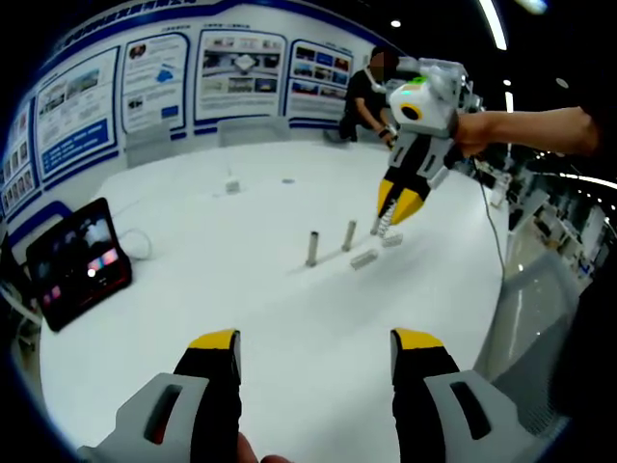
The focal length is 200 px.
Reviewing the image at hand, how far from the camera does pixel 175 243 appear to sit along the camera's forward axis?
1.009ft

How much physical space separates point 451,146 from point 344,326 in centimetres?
25.2

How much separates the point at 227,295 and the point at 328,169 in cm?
59.1

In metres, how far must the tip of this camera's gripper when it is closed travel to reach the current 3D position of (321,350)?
0.109

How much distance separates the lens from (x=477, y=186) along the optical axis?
108.4cm

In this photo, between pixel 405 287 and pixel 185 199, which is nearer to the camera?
pixel 405 287

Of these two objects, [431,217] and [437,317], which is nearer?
[437,317]

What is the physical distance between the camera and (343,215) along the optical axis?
0.445m

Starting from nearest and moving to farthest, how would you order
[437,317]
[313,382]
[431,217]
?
[313,382], [437,317], [431,217]

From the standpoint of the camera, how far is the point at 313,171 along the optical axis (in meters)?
0.678

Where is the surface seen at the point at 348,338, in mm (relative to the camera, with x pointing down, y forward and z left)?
(119, 216, -43)

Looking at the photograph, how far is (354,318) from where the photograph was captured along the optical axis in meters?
0.238

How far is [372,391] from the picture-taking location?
0.162 meters

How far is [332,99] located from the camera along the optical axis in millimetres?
2241

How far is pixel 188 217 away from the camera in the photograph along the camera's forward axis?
374mm

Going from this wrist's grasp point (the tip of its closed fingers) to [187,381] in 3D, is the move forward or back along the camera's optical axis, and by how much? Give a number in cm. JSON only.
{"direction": "back", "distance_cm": 6.2}

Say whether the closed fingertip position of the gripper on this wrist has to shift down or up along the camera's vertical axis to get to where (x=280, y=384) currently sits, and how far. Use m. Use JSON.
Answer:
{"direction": "down", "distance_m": 0.089}

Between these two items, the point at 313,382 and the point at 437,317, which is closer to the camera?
the point at 313,382

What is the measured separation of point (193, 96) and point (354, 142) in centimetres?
156.4

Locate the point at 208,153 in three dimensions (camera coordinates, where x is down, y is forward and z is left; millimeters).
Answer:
(-382, 807, 477)

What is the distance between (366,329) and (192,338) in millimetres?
209

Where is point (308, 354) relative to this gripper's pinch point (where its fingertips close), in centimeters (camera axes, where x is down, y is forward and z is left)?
(7.0, 8.0, 0.8)

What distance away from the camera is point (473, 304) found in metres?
0.260

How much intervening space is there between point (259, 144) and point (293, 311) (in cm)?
99.8

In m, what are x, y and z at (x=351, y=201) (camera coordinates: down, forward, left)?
(-0.090, 0.514, -0.102)

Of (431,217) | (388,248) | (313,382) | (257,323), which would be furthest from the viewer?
(431,217)

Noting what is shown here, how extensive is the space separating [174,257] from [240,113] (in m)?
2.037
